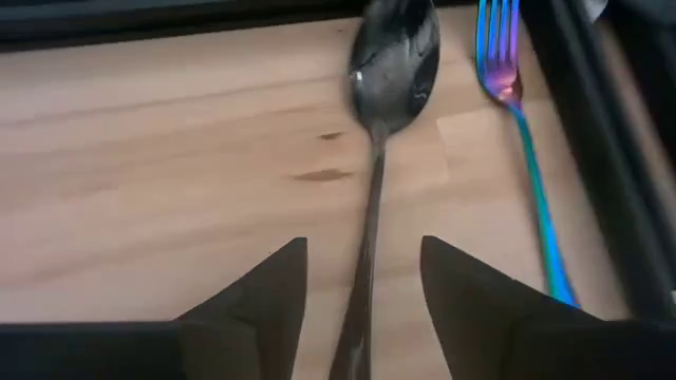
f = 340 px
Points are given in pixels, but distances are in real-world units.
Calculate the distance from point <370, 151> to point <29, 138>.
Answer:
Close to 16.1 cm.
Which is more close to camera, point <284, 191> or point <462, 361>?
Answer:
Point <462, 361> is nearer.
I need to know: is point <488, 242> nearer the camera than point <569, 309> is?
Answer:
no
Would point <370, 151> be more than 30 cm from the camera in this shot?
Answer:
no
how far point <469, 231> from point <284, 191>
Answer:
Straight line: 9.3 cm.
